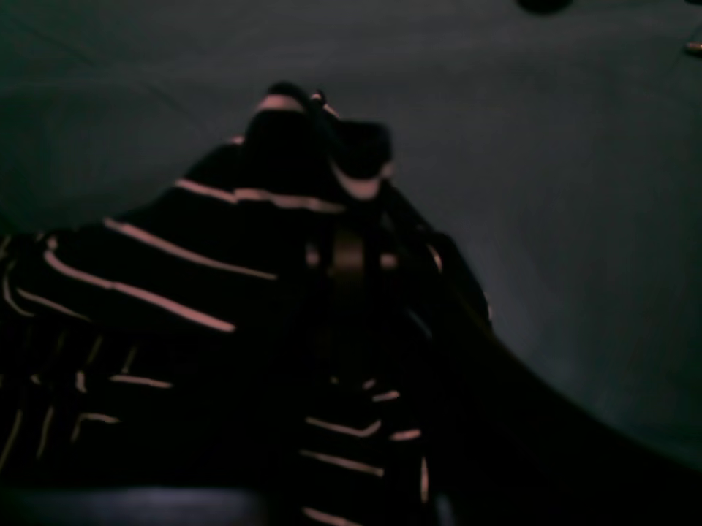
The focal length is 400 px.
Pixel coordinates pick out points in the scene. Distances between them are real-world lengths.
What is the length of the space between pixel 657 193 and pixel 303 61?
23.9cm

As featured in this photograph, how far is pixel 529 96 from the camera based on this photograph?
9.57 inches

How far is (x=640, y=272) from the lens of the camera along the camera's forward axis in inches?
8.44

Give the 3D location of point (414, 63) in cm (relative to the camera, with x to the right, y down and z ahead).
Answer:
(4.2, -13.2, 26.3)

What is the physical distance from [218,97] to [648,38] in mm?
282

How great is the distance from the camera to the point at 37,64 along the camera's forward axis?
339 mm

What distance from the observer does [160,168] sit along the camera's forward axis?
11.54 inches

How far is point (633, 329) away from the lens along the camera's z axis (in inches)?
8.29

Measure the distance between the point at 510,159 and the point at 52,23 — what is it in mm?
392

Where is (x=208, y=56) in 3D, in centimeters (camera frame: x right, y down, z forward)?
(-10.6, -15.4, 30.1)

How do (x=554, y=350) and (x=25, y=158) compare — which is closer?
(x=554, y=350)

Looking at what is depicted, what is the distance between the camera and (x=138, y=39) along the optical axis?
0.319m

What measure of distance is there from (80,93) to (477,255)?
12.97 inches

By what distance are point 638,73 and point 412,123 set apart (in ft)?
0.445

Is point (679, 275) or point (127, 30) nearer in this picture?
point (679, 275)

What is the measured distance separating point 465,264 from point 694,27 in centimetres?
19.7

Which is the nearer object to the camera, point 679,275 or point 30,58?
point 679,275

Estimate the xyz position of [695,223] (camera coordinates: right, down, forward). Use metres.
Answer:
(0.189, -0.022, 0.213)

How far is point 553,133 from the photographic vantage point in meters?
0.236

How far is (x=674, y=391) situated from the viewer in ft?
0.662

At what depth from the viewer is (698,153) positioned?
0.218 metres
